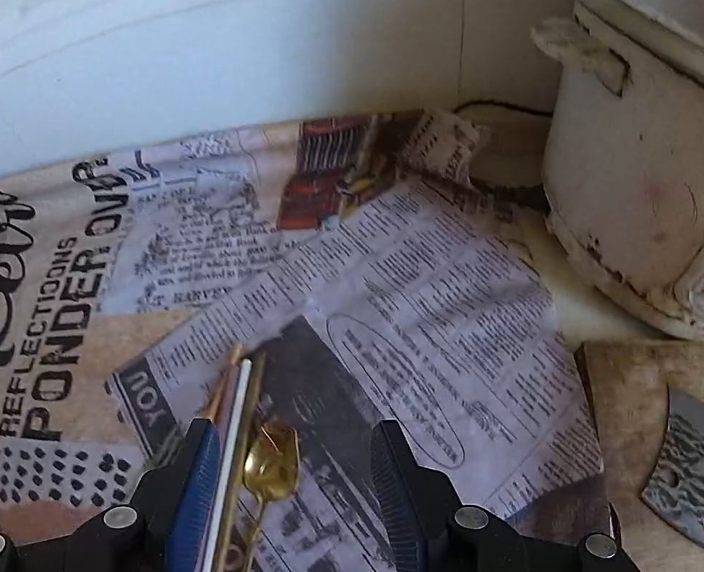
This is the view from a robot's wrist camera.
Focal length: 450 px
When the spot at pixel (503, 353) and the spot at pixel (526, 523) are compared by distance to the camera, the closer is the spot at pixel (526, 523).
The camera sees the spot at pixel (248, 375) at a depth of 28cm.
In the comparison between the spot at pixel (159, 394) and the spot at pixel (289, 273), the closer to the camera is the spot at pixel (159, 394).
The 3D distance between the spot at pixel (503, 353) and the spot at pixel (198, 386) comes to 21cm.
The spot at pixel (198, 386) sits 28cm from the camera.
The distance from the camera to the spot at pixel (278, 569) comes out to 21cm.
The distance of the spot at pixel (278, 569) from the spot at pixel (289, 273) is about 21cm.
